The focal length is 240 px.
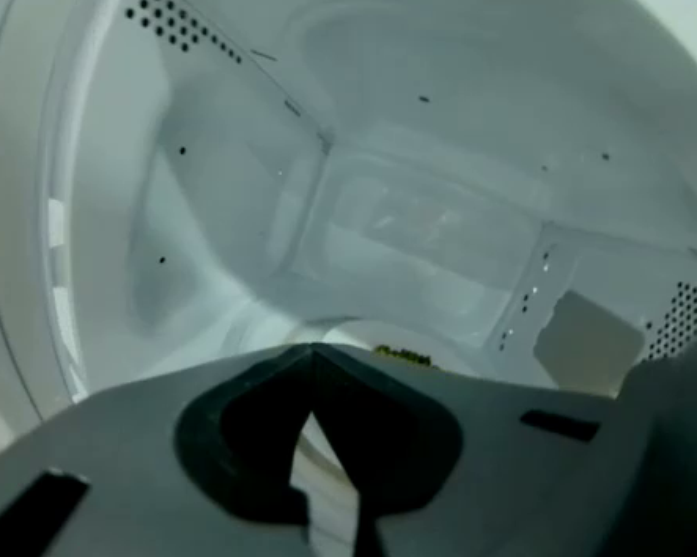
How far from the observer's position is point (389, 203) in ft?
0.860

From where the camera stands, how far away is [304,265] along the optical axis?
29.0cm

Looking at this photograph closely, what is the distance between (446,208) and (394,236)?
0.219ft

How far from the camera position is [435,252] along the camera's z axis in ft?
0.891

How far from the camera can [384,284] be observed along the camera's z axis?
29.1 cm

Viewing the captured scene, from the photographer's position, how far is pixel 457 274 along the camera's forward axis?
10.82 inches

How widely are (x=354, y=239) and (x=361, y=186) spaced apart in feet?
0.210

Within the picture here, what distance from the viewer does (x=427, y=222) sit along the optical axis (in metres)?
0.262

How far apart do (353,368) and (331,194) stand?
0.219 meters

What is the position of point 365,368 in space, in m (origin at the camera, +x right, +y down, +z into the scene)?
(0.007, 0.033, 0.086)

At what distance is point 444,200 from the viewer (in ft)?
0.818

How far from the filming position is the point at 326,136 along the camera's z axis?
0.666ft

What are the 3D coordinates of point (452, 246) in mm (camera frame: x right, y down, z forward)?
(119, -34, 266)

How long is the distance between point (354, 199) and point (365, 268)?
0.084 metres

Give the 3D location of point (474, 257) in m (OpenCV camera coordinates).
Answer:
(0.146, -0.020, 0.265)

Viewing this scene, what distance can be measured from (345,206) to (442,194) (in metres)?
0.111

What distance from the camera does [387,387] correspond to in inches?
3.05
